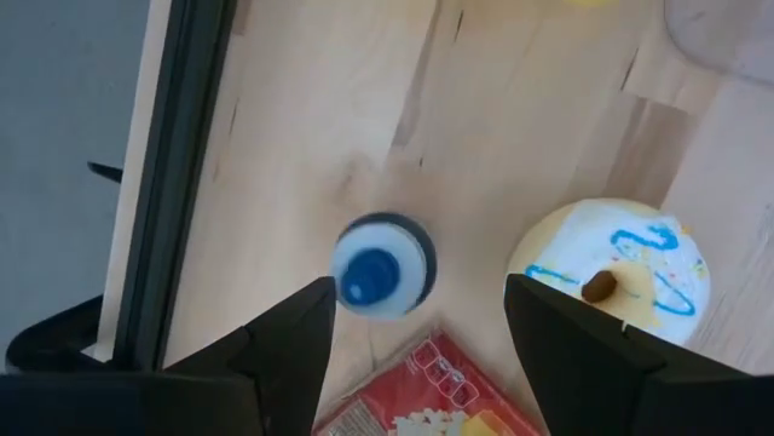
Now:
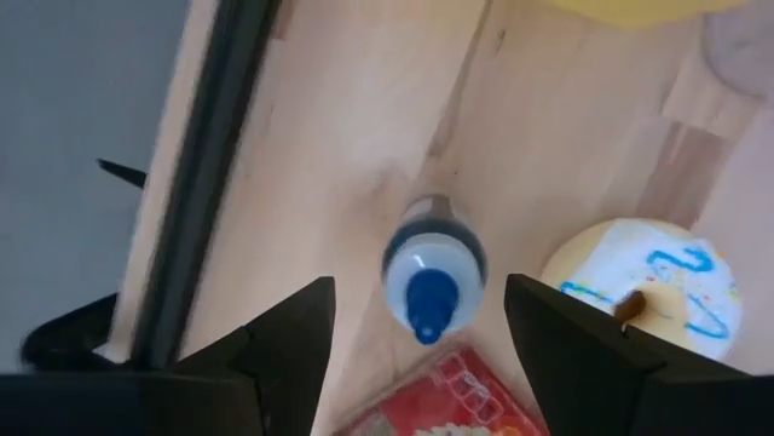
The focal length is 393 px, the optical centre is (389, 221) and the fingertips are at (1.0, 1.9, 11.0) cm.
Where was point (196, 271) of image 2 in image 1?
[176, 270]
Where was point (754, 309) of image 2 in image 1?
[725, 284]
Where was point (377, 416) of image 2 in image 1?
[357, 404]
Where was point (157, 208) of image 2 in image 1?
[132, 210]
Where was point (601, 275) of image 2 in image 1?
[565, 257]
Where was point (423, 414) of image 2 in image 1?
[401, 401]
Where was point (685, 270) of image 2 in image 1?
[650, 249]
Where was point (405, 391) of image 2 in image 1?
[382, 379]
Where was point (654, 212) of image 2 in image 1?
[622, 190]
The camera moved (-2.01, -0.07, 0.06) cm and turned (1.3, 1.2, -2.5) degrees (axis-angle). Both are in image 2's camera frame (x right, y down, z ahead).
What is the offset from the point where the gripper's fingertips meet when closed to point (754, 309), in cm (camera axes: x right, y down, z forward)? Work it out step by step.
In image 1: (725, 284)
Lens distortion: small
Without the rotation = (725, 284) rotated by (-1.3, -1.2, 2.5) degrees = (709, 306)
Shift in x = 709 - 754 = -45 px
Pixels from centre = 709 - 389 = 320 px
Depth = (focal length · move right - pixels from centre · move ahead) / shift = (393 · (-2.01) - 320 · 0.06) / (-45) = (-789.93 - 19.2) / (-45) = -809.13 / (-45) = 18.0 cm
Right of the camera ≈ 16.9 cm
Down from the camera ≈ 4.1 cm
From the fingertips = (right, down, depth) - fingertips = (16.9, 4.1, 18.0) - (1.0, 1.9, 11.0) = (15.9, 2.2, 7.0) cm
Between the fingers? no
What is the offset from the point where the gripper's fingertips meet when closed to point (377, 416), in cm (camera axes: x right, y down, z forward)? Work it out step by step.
In image 1: (357, 404)
Lens distortion: small
Without the rotation = (357, 404) rotated by (-1.3, -1.2, 2.5) degrees = (340, 414)
Shift in x = 340 - 377 = -37 px
Pixels from centre = 340 - 389 = -49 px
Depth = (focal length · move right - pixels from centre · move ahead) / shift = (393 · (-2.01) - (-49) · 0.06) / (-37) = (-789.93 - (-2.94)) / (-37) = -786.99 / (-37) = 21.3 cm
Right of the camera = (x - centre x) · depth / focal length = (377 - 389) · 21.3 / 393 = -0.7 cm
Down from the camera = (y - centre y) · depth / focal length = (416 - 221) · 21.3 / 393 = 10.6 cm
From the fingertips = (right, down, depth) - fingertips = (-0.7, 10.6, 21.3) - (1.0, 1.9, 11.0) = (-1.7, 8.7, 10.3) cm
Between the fingers? no
